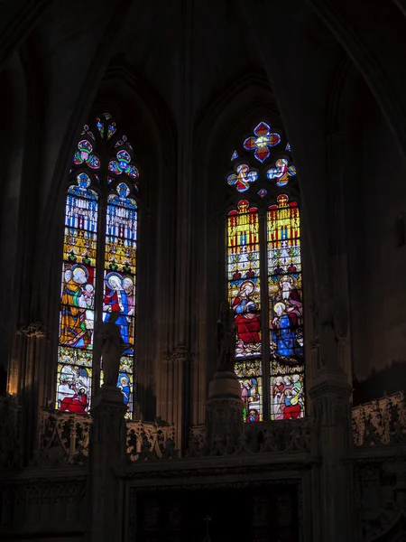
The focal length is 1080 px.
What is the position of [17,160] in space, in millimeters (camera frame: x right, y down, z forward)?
(-3865, -2304, 22594)

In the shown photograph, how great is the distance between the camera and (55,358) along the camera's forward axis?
2166 cm

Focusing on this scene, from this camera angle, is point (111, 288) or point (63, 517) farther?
point (111, 288)

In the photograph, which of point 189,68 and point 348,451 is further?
point 189,68

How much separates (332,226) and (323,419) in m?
6.39

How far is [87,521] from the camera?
17.1 meters

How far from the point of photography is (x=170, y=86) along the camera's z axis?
24.4 meters

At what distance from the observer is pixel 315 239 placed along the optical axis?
2164cm

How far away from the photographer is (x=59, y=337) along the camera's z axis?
2200cm

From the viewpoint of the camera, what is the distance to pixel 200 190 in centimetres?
2397

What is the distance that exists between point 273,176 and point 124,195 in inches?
133

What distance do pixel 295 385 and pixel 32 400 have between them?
210 inches

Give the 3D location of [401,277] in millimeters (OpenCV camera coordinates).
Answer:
(3871, 132, 21188)

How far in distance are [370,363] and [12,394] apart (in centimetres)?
690

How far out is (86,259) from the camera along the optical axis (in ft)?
76.0

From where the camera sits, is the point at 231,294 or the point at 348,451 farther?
the point at 231,294

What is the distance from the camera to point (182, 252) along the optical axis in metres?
23.0

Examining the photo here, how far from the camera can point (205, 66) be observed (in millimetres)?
24000

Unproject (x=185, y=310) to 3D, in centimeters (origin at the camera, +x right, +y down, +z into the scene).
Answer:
(-37, 82, 2252)

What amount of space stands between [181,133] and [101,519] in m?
9.92

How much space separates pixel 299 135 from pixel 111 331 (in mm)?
6362
